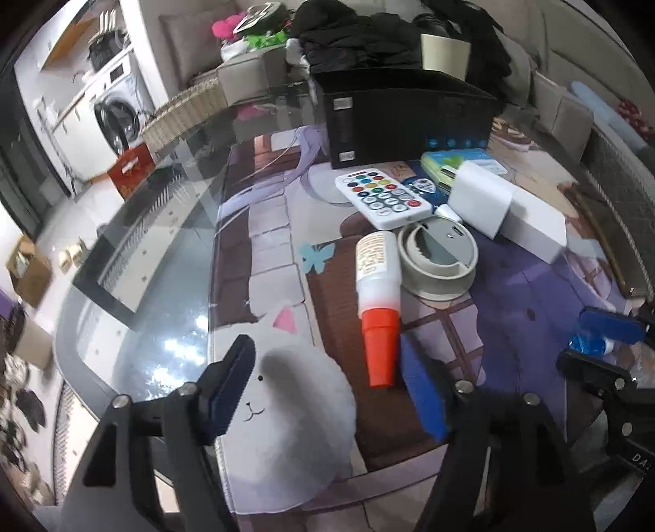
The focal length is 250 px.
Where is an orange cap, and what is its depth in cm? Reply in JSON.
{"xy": [380, 343], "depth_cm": 10.0}
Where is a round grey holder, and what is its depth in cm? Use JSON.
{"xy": [438, 258], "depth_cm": 12.6}
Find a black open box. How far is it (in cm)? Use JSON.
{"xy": [405, 115], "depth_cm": 16.3}
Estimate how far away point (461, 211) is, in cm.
15.1
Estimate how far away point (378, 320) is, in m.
0.104
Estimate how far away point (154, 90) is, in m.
0.810
